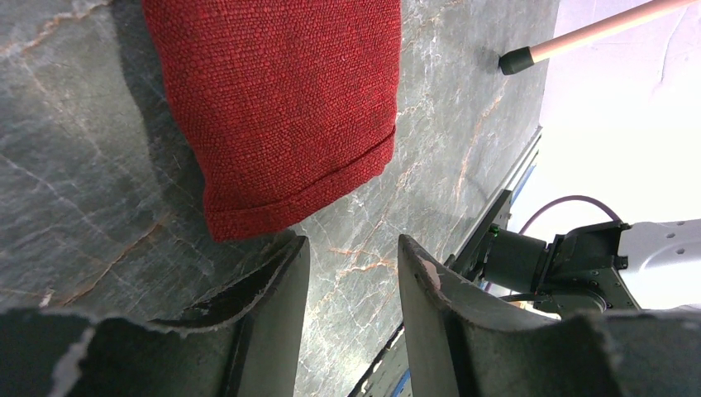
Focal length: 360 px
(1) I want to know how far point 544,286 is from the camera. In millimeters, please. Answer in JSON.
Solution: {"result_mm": 349}
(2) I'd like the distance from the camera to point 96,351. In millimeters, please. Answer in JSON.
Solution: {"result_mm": 32}
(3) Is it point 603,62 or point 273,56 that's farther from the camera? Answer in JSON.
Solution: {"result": "point 603,62"}
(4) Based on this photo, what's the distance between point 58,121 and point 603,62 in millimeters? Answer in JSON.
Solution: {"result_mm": 624}
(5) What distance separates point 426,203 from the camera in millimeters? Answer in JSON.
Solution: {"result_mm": 257}
